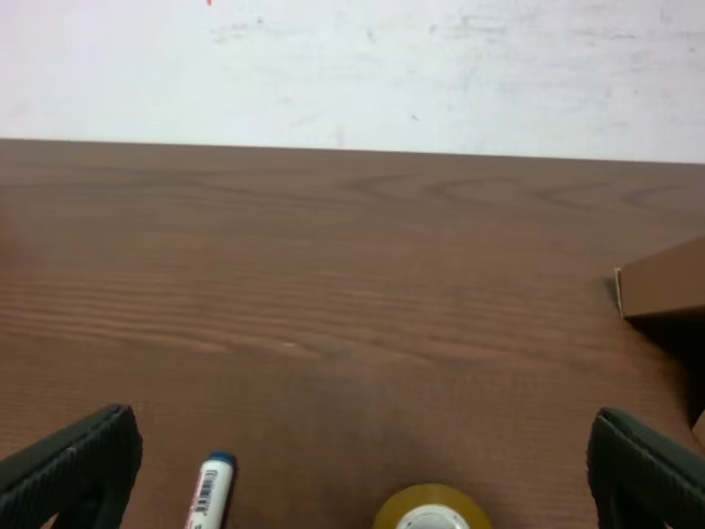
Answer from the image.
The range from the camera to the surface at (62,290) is 371 millimetres.
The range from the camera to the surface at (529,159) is 564 millimetres.
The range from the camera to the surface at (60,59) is 544 millimetres.
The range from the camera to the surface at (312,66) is 517 millimetres.
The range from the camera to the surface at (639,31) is 464 millimetres.
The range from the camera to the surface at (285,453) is 256 millimetres.
